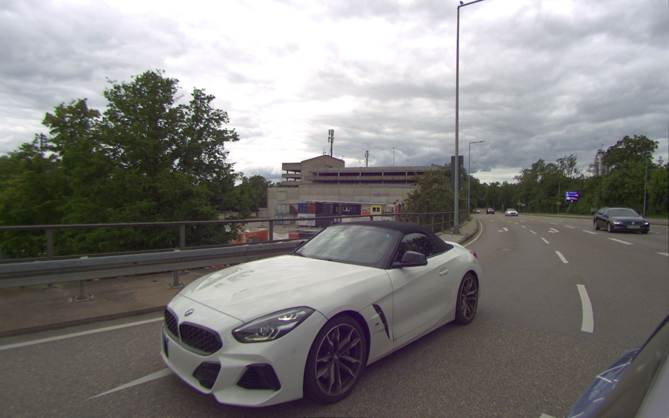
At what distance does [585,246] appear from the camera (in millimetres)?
12610

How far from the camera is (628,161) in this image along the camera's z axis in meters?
53.7

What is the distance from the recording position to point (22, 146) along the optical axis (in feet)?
64.4

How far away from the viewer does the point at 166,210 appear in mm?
16556

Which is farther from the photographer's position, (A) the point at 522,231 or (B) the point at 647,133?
(B) the point at 647,133

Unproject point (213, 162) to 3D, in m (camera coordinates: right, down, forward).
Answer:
(-6.98, -2.42, 20.71)

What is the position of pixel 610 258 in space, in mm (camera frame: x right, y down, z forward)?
(7696, 1413, 9474)

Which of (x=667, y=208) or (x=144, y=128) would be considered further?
(x=667, y=208)

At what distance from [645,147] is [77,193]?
7631 cm

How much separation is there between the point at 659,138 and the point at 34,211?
8167cm

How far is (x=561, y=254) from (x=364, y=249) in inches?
336

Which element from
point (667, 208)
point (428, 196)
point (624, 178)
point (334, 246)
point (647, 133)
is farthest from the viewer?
point (647, 133)

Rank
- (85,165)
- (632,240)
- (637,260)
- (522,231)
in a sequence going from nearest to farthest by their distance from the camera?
(637,260) → (632,240) → (85,165) → (522,231)

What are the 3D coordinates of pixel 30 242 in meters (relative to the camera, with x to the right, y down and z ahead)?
(-16.19, 1.95, 18.72)

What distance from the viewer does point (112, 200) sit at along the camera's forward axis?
1676 centimetres

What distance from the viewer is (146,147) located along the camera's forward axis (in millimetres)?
15735

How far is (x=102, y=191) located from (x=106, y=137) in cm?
331

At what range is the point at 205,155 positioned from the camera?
828 inches

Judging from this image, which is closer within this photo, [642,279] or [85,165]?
[642,279]

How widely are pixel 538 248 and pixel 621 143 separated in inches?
2578

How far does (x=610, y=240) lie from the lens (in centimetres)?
1490

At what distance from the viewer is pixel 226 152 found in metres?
18.9

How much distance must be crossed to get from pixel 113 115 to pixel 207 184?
532 cm
